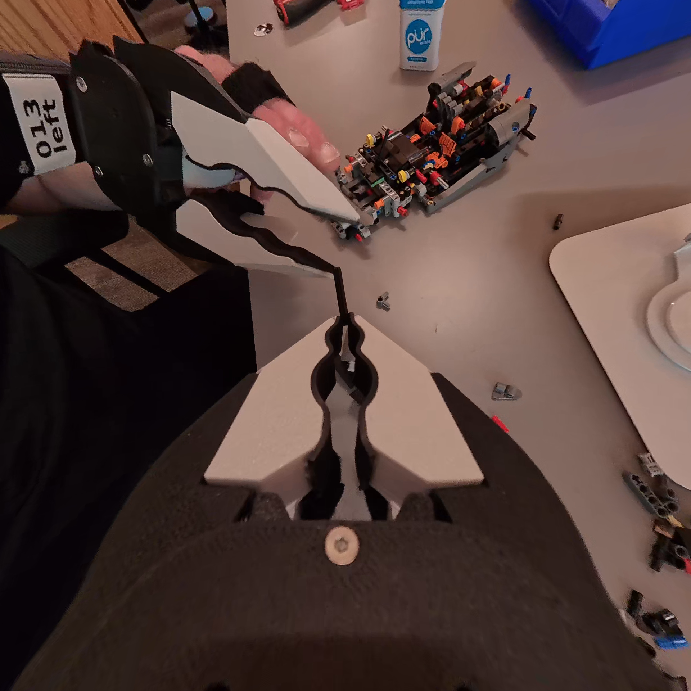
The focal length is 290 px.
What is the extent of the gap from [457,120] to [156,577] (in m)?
0.382

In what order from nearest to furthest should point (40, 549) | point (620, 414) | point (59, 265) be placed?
point (40, 549)
point (620, 414)
point (59, 265)

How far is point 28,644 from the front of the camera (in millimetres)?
176

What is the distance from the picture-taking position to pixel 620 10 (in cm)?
28.5

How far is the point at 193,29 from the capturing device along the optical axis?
6.294 feet

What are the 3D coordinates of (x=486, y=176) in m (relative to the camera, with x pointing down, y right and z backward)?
(-0.186, 0.154, -0.319)

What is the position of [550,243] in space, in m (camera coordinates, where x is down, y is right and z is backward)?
(-0.101, 0.202, -0.286)

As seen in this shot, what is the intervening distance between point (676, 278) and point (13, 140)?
45.5cm

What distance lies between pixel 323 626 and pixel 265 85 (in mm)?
229

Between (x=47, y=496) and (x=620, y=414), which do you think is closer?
(x=47, y=496)

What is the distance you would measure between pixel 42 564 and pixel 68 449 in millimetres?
68

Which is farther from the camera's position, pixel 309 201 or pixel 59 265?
pixel 59 265

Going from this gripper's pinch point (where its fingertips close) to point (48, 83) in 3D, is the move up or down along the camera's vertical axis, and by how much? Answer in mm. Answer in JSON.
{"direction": "up", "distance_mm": 111}

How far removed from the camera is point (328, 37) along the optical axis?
45.3 centimetres

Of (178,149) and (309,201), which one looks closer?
(309,201)

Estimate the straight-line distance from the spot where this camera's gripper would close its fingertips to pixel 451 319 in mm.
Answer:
164

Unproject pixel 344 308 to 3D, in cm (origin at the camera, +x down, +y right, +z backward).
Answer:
(-1.9, -0.1, -15.0)

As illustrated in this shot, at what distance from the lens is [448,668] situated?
0.038m

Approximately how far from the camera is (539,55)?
36.1 centimetres

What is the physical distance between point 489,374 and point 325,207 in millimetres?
205

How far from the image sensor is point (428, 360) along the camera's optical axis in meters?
0.273

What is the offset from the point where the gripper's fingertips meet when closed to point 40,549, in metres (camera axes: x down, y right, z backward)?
(0.143, -0.192, -0.030)

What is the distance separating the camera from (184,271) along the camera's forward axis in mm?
1315

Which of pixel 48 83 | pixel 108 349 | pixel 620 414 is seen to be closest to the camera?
pixel 48 83

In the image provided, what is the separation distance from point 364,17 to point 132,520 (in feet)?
2.221

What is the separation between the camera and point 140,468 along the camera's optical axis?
0.233 metres

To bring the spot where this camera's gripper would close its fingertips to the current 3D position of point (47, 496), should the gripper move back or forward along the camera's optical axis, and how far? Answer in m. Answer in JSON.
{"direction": "forward", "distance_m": 0.036}
